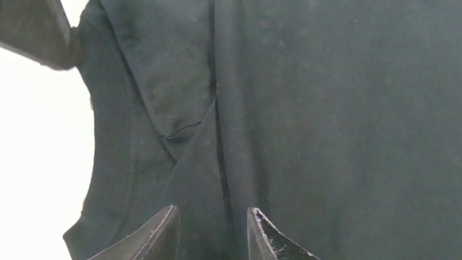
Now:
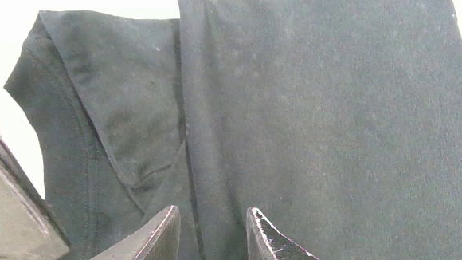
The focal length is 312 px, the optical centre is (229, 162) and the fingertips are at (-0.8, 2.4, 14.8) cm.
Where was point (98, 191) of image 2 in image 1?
[137, 142]
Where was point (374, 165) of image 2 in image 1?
[387, 127]
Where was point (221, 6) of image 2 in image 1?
out of view
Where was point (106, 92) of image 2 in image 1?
[148, 57]
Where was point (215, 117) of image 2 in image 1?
[242, 79]
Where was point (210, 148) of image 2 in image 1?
[237, 107]
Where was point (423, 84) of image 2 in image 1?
[439, 52]
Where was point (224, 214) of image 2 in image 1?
[248, 165]
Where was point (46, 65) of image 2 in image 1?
[99, 32]
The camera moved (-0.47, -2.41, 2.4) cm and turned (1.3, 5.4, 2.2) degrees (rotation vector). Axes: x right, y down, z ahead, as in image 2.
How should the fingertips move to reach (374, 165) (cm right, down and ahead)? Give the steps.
Same point in image 1: (387, 127)
Lens distortion: small
Without the rotation = (387, 127) rotated by (-1.3, -5.4, -2.2) degrees = (350, 130)
Disparity in y = 130 - 165 = -35 px
Pixels from centre = 130 - 162 = -32 px
Depth = (focal length * move down - pixels from centre * move ahead) / disparity = (312 * (-2.41) - (-32) * 2.4) / (-35) = (-751.92 - (-76.8)) / (-35) = -675.12 / (-35) = 19.3 cm
Right of the camera = (x - centre x) * depth / focal length = (374 - 229) * 19.3 / 312 = 9.0 cm
Down from the camera = (y - centre y) * depth / focal length = (165 - 162) * 19.3 / 312 = 0.2 cm
Offset = (right, down, depth) - fingertips = (9.0, 0.2, 19.3) - (-0.8, 2.4, 14.8) = (9.8, -2.2, 4.5) cm
Would closing now pinch that exact spot? no
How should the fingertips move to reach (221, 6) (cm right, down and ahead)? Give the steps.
Same point in image 1: out of view, so can't triangulate
Depth by eye ≈ 20.1 cm
Right of the camera ≈ -0.5 cm
Down from the camera ≈ -10.2 cm
Offset = (right, down, depth) - fingertips = (-0.5, -10.2, 20.1) - (-0.8, 2.4, 14.8) = (0.3, -12.6, 5.3) cm
Would closing now pinch that exact spot? no
